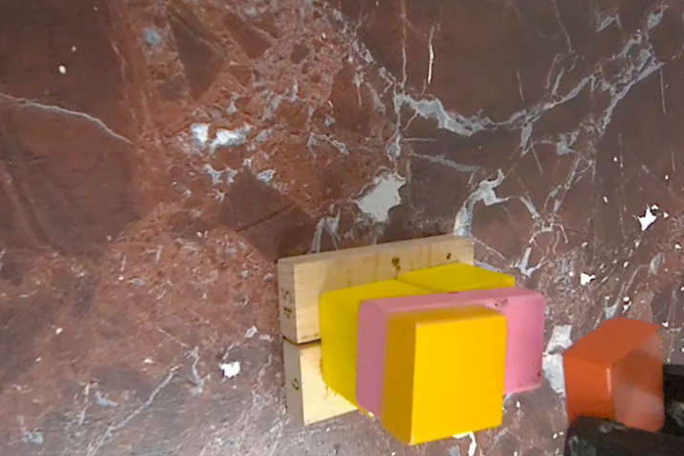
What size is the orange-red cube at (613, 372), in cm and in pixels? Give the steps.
True size ≈ 2.7 cm
Edge pixels: (612, 320), (615, 422)
Apparent size = sqrt((615 - 612)^2 + (422 - 320)^2) = 102 px
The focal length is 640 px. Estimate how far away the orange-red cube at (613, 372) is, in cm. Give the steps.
Depth = focal length * true size / apparent size = 640 * 2.7 / 102 = 16.9 cm
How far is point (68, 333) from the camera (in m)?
0.188
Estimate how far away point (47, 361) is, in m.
0.185
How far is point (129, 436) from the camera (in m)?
0.198
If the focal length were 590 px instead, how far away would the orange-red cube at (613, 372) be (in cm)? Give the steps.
Depth = focal length * true size / apparent size = 590 * 2.7 / 102 = 15.6 cm
